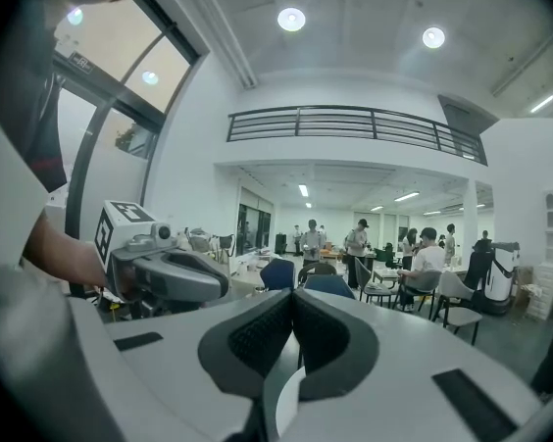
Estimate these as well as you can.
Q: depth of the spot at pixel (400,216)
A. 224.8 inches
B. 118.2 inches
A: A
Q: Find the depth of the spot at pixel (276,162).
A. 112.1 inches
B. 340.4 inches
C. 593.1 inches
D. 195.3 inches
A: A
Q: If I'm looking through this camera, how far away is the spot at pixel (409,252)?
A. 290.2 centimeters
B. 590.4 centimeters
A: A
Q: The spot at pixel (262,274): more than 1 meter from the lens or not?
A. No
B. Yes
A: B
